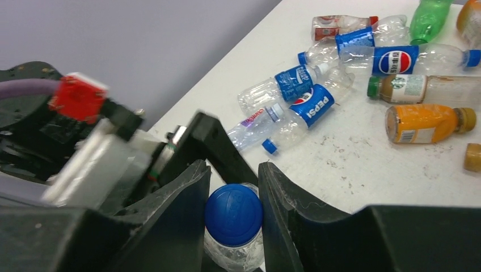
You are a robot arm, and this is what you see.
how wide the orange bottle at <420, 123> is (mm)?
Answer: 63 mm.
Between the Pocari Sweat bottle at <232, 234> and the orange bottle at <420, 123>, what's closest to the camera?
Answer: The Pocari Sweat bottle.
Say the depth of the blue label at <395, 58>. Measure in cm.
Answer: 47 cm.
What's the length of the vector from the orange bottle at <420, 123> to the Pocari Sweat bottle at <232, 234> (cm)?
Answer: 41 cm.
